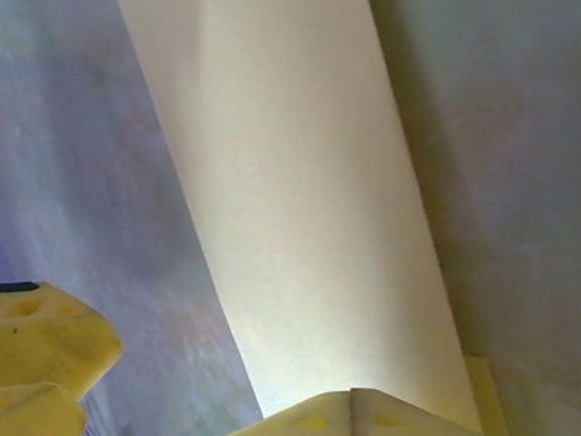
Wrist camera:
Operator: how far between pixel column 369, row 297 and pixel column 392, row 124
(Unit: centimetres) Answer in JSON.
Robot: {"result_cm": 4}
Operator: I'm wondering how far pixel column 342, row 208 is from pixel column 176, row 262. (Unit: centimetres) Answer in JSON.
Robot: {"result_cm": 10}
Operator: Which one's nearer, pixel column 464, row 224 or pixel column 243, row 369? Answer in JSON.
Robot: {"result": "pixel column 464, row 224"}
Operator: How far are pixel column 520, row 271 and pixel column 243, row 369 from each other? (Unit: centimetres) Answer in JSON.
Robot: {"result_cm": 12}
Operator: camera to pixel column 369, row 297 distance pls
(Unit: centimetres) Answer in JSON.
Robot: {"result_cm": 11}
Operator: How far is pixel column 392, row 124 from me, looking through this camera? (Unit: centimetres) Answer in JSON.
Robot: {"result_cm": 9}
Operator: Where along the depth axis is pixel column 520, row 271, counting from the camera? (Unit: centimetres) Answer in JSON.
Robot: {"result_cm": 8}
